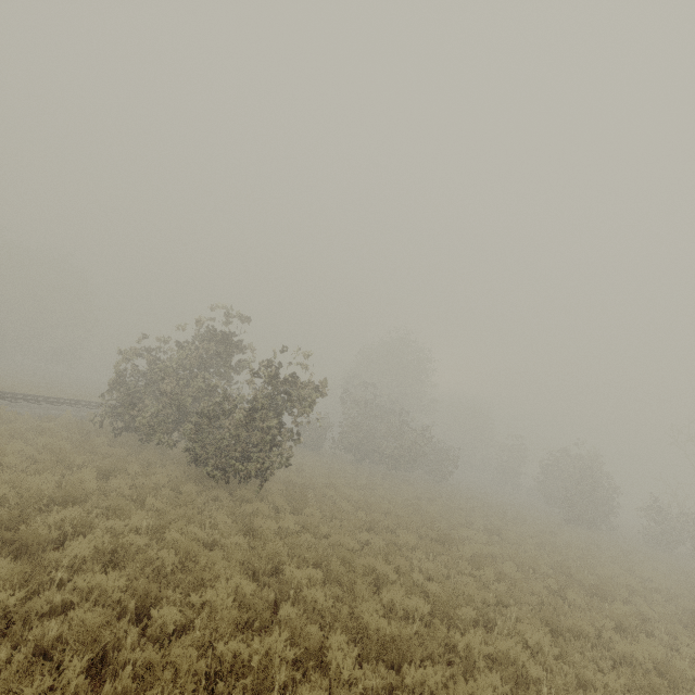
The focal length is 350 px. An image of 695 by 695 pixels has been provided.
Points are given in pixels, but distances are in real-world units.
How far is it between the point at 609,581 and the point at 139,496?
15.1 meters

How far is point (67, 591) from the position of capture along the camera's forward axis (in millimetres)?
5078

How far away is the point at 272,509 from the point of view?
37.3 feet

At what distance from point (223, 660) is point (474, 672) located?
4234 mm

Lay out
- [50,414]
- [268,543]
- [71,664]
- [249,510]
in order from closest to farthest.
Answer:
[71,664], [268,543], [249,510], [50,414]

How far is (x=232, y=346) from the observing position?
15305mm

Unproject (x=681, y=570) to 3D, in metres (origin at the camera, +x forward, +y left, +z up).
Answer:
(18.94, -18.20, -12.16)

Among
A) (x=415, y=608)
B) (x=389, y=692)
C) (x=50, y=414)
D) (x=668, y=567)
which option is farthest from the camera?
(x=668, y=567)

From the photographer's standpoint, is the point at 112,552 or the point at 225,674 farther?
the point at 112,552

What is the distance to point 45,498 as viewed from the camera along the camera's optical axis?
747cm

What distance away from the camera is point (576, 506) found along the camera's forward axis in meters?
26.9

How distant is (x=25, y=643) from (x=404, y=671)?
4.89 metres

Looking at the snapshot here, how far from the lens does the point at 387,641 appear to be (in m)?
5.58

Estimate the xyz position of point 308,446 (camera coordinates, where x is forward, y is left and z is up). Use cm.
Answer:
(3266, 362, -934)

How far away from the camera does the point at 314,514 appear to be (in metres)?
11.8

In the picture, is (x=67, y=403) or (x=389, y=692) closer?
(x=389, y=692)

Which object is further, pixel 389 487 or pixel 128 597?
pixel 389 487

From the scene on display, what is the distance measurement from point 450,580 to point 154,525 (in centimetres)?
792

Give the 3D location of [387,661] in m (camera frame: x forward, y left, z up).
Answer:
(5.41, -0.62, -4.89)

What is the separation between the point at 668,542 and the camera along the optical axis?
2452 cm

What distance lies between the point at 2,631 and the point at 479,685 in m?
6.36
